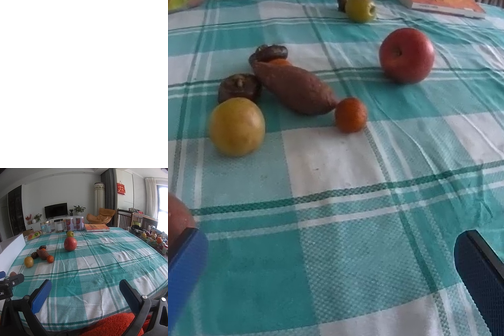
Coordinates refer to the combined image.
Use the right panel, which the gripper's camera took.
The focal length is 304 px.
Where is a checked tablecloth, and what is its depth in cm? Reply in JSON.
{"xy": [381, 174], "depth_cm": 25.3}
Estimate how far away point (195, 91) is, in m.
0.315
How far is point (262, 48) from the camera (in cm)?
33.1
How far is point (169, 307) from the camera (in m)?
0.074
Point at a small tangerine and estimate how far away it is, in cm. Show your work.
Pixel: (350, 115)
Edge pixels: (351, 97), (351, 133)
Apparent size = 133 − 97 = 36 px
Actual size ≈ 3.3 cm
Distance from the camera = focal length × actual size / apparent size = 304 × 3.3 / 36 = 27.9 cm
